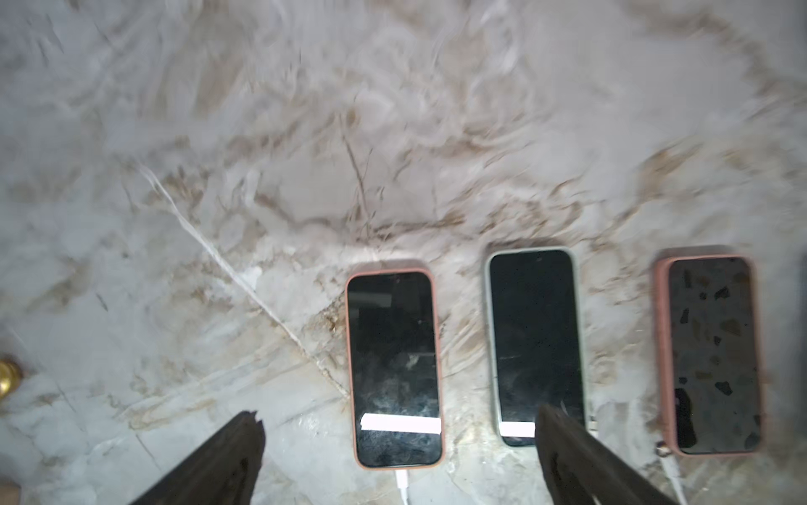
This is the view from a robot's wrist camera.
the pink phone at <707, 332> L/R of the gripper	right
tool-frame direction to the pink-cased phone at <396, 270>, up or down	down
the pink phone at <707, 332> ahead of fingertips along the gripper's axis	11.5 centimetres
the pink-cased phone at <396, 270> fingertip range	14.1 centimetres
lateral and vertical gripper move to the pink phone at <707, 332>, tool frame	right: 24.6 centimetres / down: 5.9 centimetres
